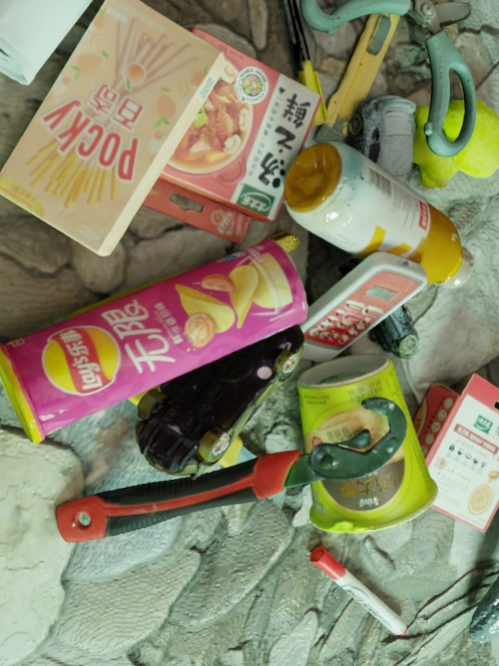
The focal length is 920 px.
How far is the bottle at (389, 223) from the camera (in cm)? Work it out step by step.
Edges: (291, 164), (466, 280)
Real span ≈ 16.4 cm
Span in pixels = √((466 − 291)² + (280 − 164)²) = 210 px
Distance from the camera = focal length × real span ÷ span in pixels = 920 × 16.4 ÷ 210 = 71.8 cm
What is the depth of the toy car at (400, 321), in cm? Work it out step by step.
Edges: (355, 258), (400, 358)
Real span ≈ 9.3 cm
Span in pixels = √((400 − 355)² + (358 − 258)²) = 110 px
Distance from the camera = focal length × real span ÷ span in pixels = 920 × 9.3 ÷ 110 = 77.8 cm
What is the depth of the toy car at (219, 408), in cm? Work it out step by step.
Edges: (136, 433), (302, 350)
Real span ≈ 14.0 cm
Span in pixels = √((302 − 136)² + (433 − 350)²) = 186 px
Distance from the camera = focal length × real span ÷ span in pixels = 920 × 14.0 ÷ 186 = 69.2 cm
